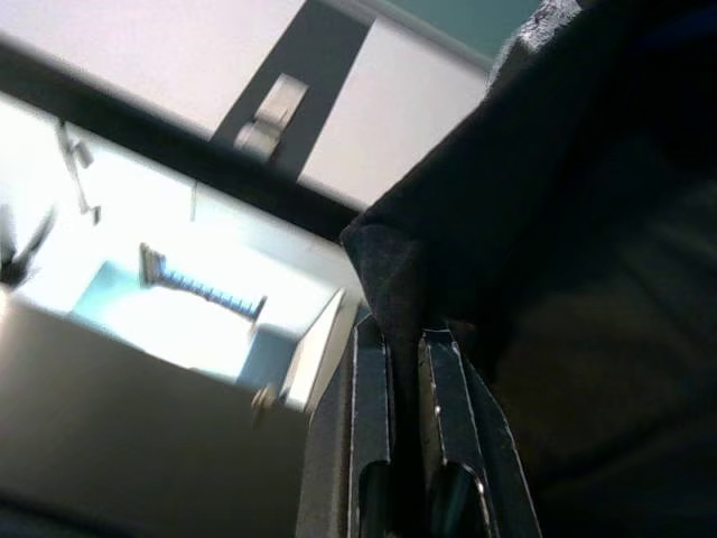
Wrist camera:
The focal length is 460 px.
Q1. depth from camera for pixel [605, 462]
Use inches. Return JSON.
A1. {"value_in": 3.8}

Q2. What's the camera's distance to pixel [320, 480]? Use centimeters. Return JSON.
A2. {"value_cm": 6.3}

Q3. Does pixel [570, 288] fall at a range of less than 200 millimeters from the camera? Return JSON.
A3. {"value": true}

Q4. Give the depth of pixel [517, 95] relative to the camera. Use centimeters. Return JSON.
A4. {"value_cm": 10.2}

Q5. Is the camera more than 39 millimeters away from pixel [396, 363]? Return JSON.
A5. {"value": true}

